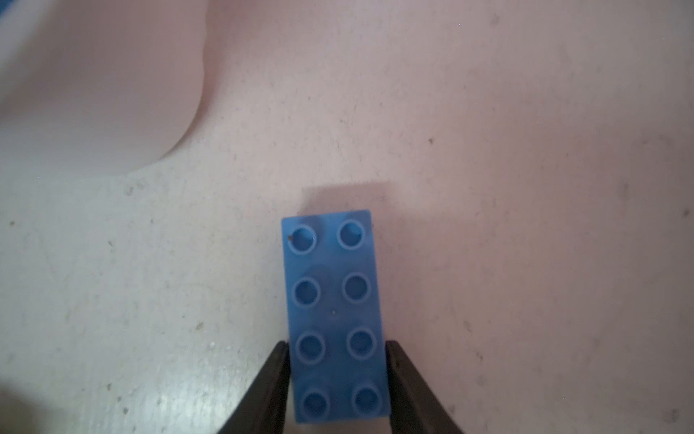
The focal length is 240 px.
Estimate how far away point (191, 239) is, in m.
0.103
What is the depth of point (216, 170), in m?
0.105
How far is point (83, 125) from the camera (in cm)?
6.3
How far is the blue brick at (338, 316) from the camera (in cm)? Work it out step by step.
Physical size ≈ 3.0 cm
Opposite edges: (288, 321), (379, 313)
Apparent size = sqrt((379 - 288)^2 + (321 - 313)^2) = 91 px
Distance = focal length * physical size / apparent size = 240 * 3.0 / 91 = 7.9 cm
